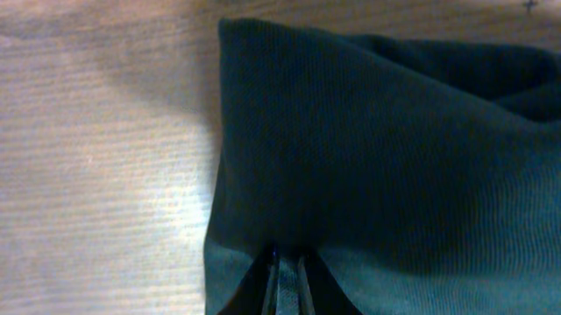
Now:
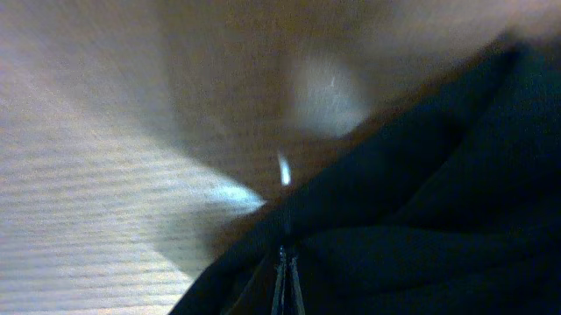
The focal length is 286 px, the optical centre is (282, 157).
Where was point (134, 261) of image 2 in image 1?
[170, 283]
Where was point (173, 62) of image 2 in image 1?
[216, 136]
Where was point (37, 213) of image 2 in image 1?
[100, 243]
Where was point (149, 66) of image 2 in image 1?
[199, 139]
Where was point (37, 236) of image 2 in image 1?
[96, 263]
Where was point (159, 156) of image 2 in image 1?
[199, 200]
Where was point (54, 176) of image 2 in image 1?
[119, 215]
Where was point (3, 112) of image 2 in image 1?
[93, 169]
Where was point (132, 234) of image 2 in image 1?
[172, 261]
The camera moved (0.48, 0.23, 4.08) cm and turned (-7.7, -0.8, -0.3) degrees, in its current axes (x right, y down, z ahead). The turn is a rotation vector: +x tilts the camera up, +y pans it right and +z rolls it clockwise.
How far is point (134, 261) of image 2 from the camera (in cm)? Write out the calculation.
In image 1: (170, 283)
Lens distortion: small
Corrected for the turn = (170, 283) rotated by (7.7, 0.8, 0.3) degrees = (179, 238)
Disparity in x = 179 - 134 = 45 px
Pixels from centre = 179 - 282 = -103 px
Depth = (focal length * move right - pixels from centre * move ahead) / disparity = (286 * 0.48 - (-103) * 4.08) / 45 = (137.28 - (-420.24)) / 45 = 557.52 / 45 = 12.4 cm
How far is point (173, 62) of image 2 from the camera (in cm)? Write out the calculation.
In image 1: (216, 136)
Lens distortion: small
Corrected for the turn = (216, 136) rotated by (7.7, 0.8, 0.3) degrees = (219, 97)
Disparity in x = 219 - 173 = 46 px
Pixels from centre = 219 - 282 = -63 px
Depth = (focal length * move right - pixels from centre * move ahead) / disparity = (286 * 0.48 - (-63) * 4.08) / 46 = (137.28 - (-257.04)) / 46 = 394.32 / 46 = 8.6 cm
